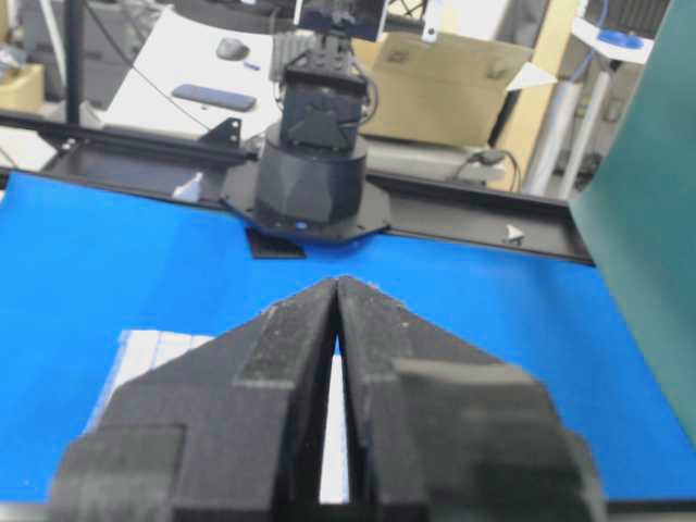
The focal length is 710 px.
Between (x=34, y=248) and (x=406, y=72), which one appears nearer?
(x=34, y=248)

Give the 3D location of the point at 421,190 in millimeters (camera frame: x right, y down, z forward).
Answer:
(110, -113, 997)

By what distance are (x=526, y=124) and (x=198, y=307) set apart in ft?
4.768

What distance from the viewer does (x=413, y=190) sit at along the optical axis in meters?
0.997

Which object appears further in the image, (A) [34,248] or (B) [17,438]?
(A) [34,248]

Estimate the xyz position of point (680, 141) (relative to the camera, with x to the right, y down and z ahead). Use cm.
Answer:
(27.2, -10.4, 56.9)

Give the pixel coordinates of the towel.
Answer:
[151, 352]

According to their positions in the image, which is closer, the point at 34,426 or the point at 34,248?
the point at 34,426

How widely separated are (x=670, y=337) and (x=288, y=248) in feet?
1.206

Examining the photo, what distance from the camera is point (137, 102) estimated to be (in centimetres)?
112.4

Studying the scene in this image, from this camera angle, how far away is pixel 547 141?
2001mm

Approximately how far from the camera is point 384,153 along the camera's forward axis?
1.228m

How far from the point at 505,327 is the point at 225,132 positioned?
1.733ft

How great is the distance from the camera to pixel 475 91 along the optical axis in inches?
47.42

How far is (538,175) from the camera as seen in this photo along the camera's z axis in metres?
2.036

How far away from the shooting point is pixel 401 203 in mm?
964

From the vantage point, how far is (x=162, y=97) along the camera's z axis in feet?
3.795

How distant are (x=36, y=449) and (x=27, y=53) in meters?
2.772
